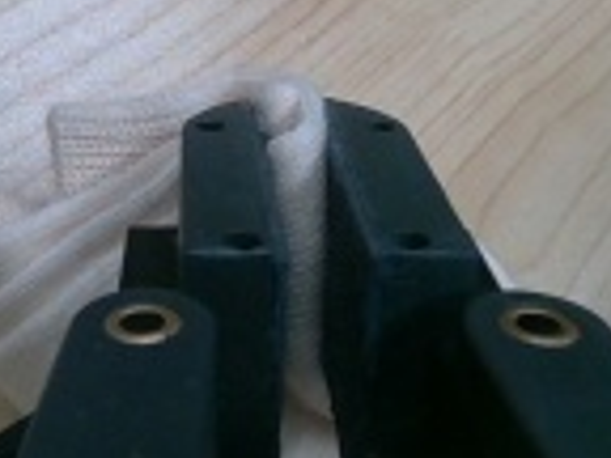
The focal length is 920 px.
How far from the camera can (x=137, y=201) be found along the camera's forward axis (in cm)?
10.4

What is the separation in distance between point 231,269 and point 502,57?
0.360 feet

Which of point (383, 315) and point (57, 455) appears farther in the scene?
point (383, 315)

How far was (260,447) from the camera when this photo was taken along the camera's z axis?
0.079m

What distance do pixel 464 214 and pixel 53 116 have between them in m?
0.067

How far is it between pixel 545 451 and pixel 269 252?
0.027 m

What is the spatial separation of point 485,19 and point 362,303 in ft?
0.358

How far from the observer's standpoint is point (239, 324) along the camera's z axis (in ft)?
0.254

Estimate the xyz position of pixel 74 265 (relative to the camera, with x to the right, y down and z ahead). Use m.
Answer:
(-0.025, 0.004, 0.097)

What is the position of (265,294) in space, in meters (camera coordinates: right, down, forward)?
(-0.004, 0.005, 0.077)

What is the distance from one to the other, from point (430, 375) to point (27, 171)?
66 millimetres

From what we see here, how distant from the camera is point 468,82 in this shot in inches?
6.53

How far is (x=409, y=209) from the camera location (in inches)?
3.28

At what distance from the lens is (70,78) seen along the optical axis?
0.448 ft

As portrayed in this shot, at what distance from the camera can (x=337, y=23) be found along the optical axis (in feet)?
0.527

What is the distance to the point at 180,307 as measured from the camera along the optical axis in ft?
0.241

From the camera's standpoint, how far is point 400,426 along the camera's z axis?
0.081 metres

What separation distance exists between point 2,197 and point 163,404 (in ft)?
0.205

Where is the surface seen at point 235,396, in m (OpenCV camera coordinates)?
(-0.006, 0.014, 0.078)
